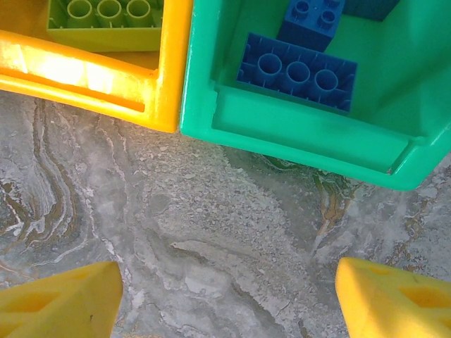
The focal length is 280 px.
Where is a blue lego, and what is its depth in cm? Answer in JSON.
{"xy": [303, 73], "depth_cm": 15.2}
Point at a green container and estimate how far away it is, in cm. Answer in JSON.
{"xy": [393, 137], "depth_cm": 12.3}
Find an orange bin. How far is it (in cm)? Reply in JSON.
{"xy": [135, 87], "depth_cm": 12.5}
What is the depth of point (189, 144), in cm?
16.5
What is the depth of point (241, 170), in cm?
16.3
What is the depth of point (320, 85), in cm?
15.5
